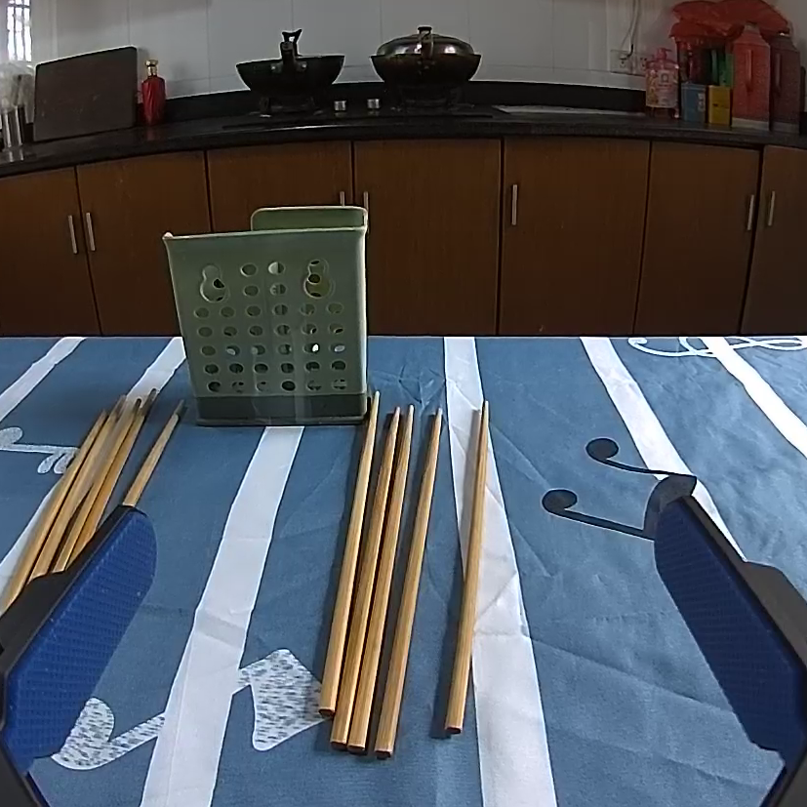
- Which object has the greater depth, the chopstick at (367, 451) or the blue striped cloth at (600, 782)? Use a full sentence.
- Depth comparison of the chopstick at (367, 451) and the blue striped cloth at (600, 782): the farther is the chopstick.
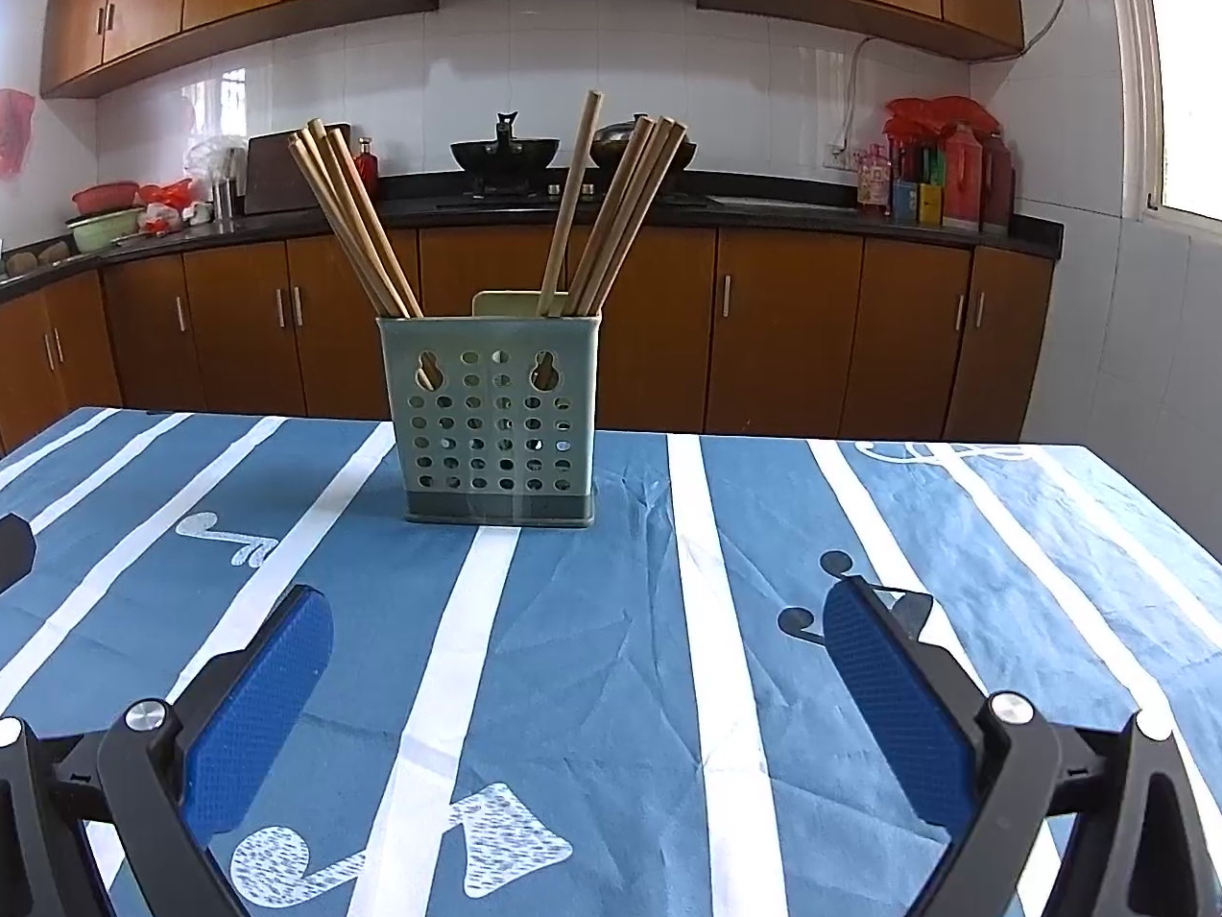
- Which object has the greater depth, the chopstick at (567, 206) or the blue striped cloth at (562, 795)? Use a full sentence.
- Depth comparison of the chopstick at (567, 206) and the blue striped cloth at (562, 795): the farther is the chopstick.
